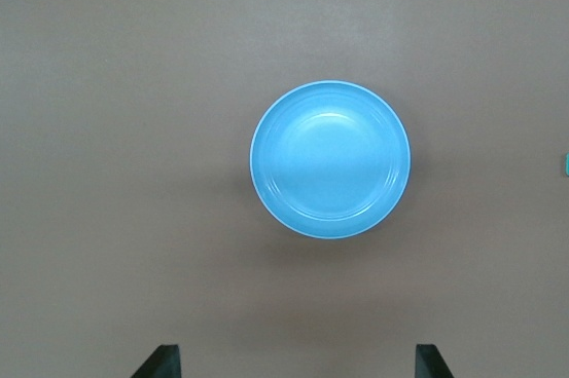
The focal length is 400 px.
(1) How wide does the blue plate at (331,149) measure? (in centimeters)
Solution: 19.6 centimeters
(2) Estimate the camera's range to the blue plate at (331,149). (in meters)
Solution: 0.504 meters
